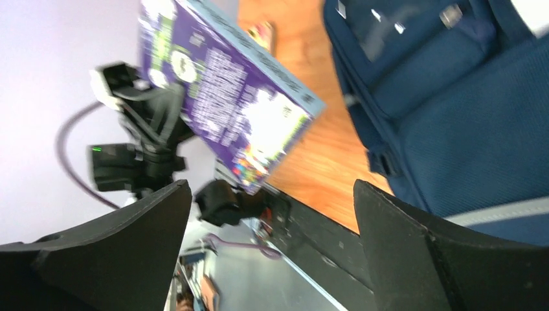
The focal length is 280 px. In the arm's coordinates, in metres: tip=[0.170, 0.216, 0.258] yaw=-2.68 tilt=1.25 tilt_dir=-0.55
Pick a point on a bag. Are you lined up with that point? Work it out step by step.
Bag: at (441, 61)
Spot straight below the gripper: (436, 179)
Gap right in the picture ≈ 0.016 m
Gap up in the picture ≈ 0.097 m
Picture right, in the arm's axes = (cos(yaw), sin(yaw)) = (cos(-2.68), sin(-2.68)) = (-0.895, -0.445)
Picture up, in the arm's axes = (-sin(yaw), cos(yaw)) = (0.445, -0.895)
Move = gap right × picture right + gap up × picture up = 0.016 × (-0.895, -0.445) + 0.097 × (0.445, -0.895) = (0.029, -0.094) m
New position = tip + move = (0.170, 0.216) + (0.029, -0.094) = (0.199, 0.122) m
Distance to move = √(0.029² + (-0.094)²) = 0.098 m
Lined up (within 0.02 m)? 0.098 ≥ 0.02, so no
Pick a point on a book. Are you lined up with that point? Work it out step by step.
Book: at (250, 108)
Spot straight below the gripper: (436, 179)
Gap right in the picture ≈ -0.083 m
Gap up in the picture ≈ 0.062 m
Picture right, in the arm's axes = (cos(yaw), sin(yaw)) = (cos(-2.68), sin(-2.68)) = (-0.895, -0.445)
Picture up, in the arm's axes = (-sin(yaw), cos(yaw)) = (0.445, -0.895)
Move = gap right × picture right + gap up × picture up = -0.083 × (-0.895, -0.445) + 0.062 × (0.445, -0.895) = (0.102, -0.019) m
New position = tip + move = (0.170, 0.216) + (0.102, -0.019) = (0.272, 0.197) m
Distance to move = √(0.102² + (-0.019)²) = 0.104 m
Lined up (within 0.02 m)? 0.104 ≥ 0.02, so no
